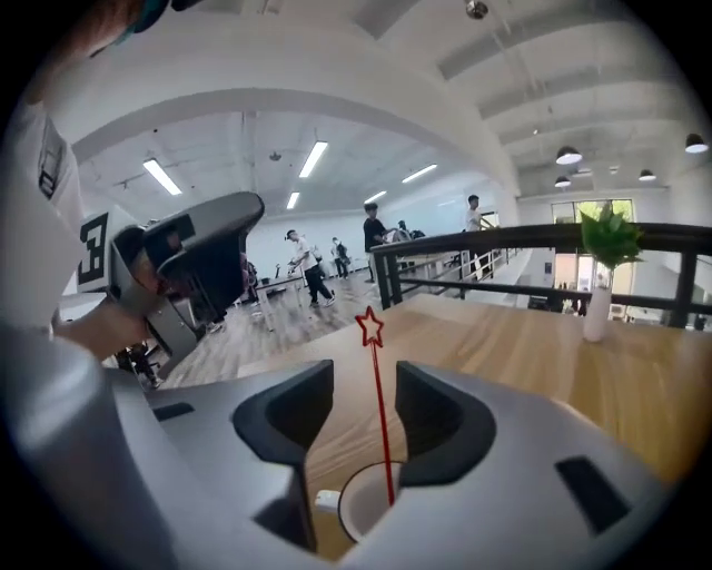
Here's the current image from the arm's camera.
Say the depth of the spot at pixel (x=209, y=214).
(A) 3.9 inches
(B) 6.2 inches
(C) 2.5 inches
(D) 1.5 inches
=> A
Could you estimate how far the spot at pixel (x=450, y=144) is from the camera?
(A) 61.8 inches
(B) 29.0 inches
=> A
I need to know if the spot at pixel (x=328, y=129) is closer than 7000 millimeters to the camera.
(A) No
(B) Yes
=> B
